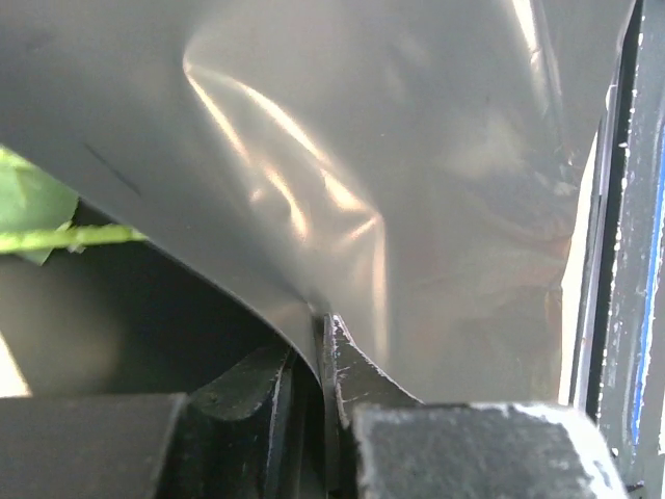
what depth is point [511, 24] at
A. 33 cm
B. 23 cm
B.

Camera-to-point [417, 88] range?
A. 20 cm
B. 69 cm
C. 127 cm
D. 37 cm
A.

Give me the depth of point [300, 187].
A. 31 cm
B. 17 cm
B.

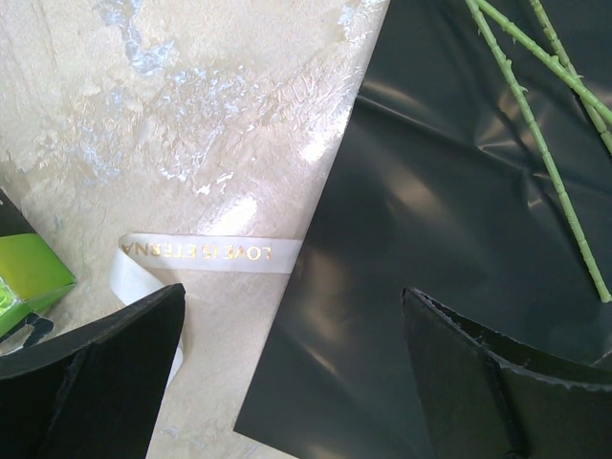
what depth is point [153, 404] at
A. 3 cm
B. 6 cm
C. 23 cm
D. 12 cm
D.

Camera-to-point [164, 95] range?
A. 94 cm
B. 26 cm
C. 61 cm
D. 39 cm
B.

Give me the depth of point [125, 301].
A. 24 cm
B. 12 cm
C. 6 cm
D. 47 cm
A.

